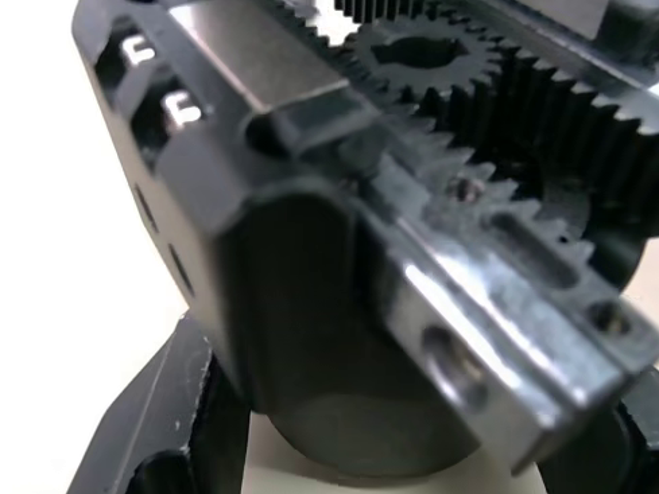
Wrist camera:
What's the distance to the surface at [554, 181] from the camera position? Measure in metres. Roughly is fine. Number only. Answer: 0.06
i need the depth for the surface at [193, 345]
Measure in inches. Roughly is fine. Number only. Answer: 3
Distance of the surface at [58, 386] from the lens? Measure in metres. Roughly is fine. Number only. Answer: 0.10
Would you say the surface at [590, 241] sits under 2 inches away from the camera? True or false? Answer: False
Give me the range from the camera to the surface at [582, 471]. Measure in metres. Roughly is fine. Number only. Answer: 0.07
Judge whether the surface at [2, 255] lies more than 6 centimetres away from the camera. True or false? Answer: True
